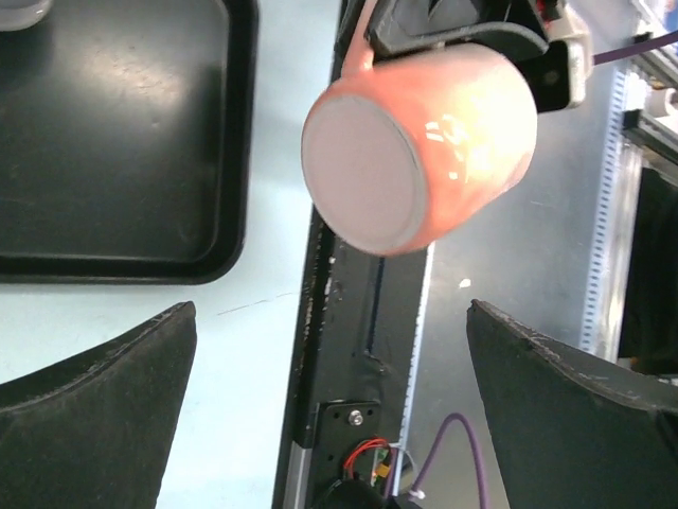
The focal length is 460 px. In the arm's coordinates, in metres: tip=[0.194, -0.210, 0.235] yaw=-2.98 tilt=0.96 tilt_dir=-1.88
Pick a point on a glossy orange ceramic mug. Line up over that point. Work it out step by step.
Glossy orange ceramic mug: at (418, 129)
Spot straight below the gripper: (172, 268)
Error right in the image ≈ 0.044 m
Error up in the image ≈ 0.066 m
Image right, in the arm's axes = (cos(yaw), sin(yaw)) = (cos(-2.98), sin(-2.98)) = (-0.987, -0.161)
Image up, in the arm's axes = (-sin(yaw), cos(yaw)) = (0.161, -0.987)
Move = error right * image right + error up * image up = 0.044 * (-0.987, -0.161) + 0.066 * (0.161, -0.987) = (-0.033, -0.072) m
New position = tip + move = (0.194, -0.210) + (-0.033, -0.072) = (0.161, -0.282) m
Distance to move = sqrt((-0.033)^2 + (-0.072)^2) = 0.079 m
Lined up before the move (within 0.02 m)? 0.079 >= 0.02, so no
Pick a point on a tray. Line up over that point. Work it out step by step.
Tray: at (67, 124)
Spot straight below the gripper: (172, 268)
Error right in the image ≈ -0.065 m
Error up in the image ≈ 0.099 m
Image right, in the arm's axes = (cos(yaw), sin(yaw)) = (cos(-2.98), sin(-2.98)) = (-0.987, -0.161)
Image up, in the arm's axes = (-sin(yaw), cos(yaw)) = (0.161, -0.987)
Move = error right * image right + error up * image up = -0.065 * (-0.987, -0.161) + 0.099 * (0.161, -0.987) = (0.080, -0.087) m
New position = tip + move = (0.194, -0.210) + (0.080, -0.087) = (0.274, -0.297) m
Distance to move = sqrt(0.080^2 + (-0.087)^2) = 0.118 m
Lined up before the move (within 0.02 m)? 0.118 >= 0.02, so no
